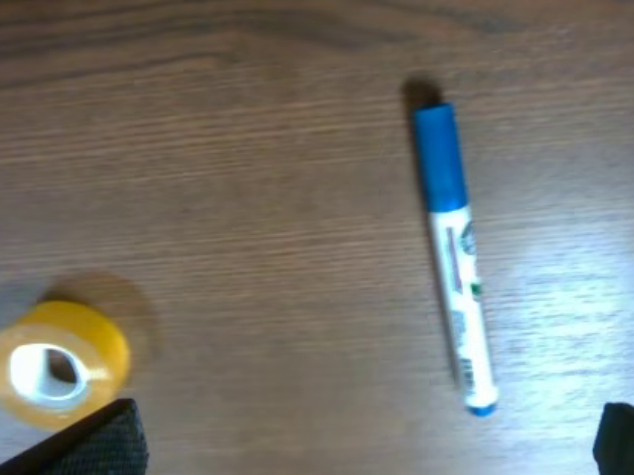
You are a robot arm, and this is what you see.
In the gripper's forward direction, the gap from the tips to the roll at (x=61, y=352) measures 0.107 metres.
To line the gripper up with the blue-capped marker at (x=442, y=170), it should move 0.024 metres to the right and 0.021 metres up.
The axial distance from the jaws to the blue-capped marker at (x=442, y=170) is 0.102 metres.
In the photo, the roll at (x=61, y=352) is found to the left of the gripper.
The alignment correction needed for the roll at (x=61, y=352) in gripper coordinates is 0.140 metres to the left and 0.065 metres down.
